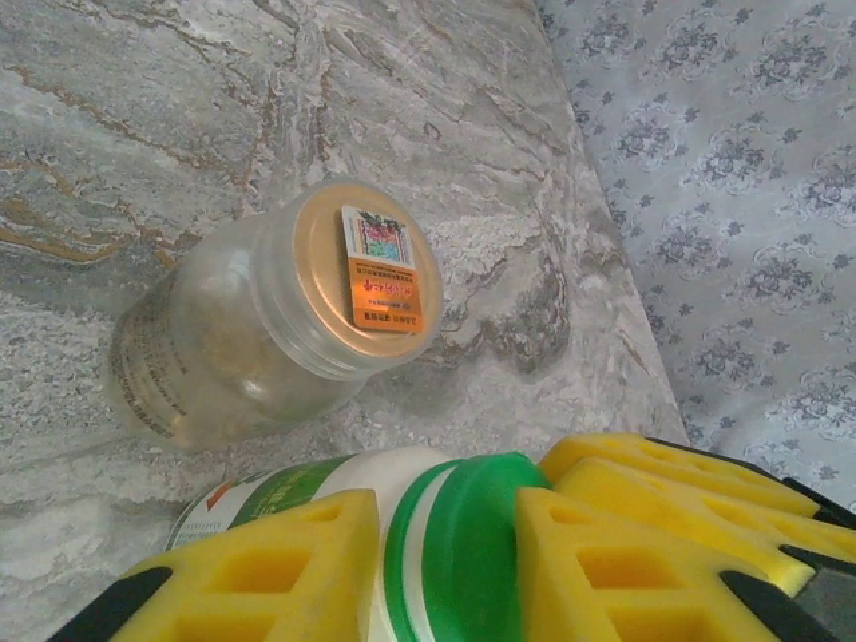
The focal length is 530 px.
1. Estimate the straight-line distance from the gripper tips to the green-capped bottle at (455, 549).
0.4 inches
